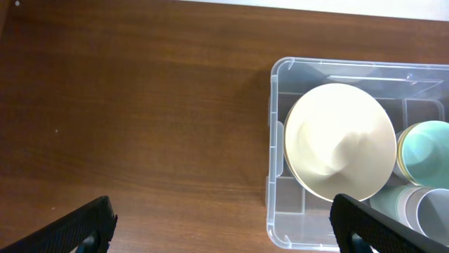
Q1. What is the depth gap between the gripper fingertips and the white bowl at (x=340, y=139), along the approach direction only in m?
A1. The white bowl: 0.312 m.

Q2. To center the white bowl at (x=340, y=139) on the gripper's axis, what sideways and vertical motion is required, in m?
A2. Move 0.222 m to the right and 0.142 m down.

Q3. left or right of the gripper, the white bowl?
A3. Right!

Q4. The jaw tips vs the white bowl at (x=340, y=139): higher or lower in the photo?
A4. The jaw tips are lower in the photo.

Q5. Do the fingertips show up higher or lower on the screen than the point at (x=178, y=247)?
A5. The fingertips are higher in the picture.

